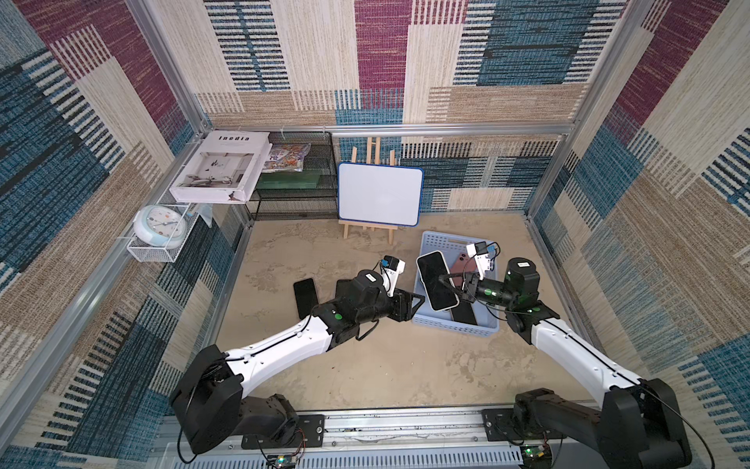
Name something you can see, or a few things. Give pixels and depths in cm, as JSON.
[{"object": "black wire mesh shelf", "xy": [310, 194], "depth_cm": 117.0}, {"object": "green flat board", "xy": [310, 179], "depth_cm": 102.9}, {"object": "wooden tabletop easel", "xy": [376, 141], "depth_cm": 98.7}, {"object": "white cardboard box", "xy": [226, 166], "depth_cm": 76.6}, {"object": "small whiteboard blue frame", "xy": [390, 187], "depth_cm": 139.2}, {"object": "colourful snack packet", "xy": [289, 158], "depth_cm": 85.8}]
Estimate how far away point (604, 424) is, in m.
0.434
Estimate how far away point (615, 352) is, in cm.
85.0
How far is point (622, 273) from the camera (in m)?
0.813
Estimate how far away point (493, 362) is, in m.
0.856
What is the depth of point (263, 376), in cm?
45.3
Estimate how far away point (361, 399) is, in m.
0.796
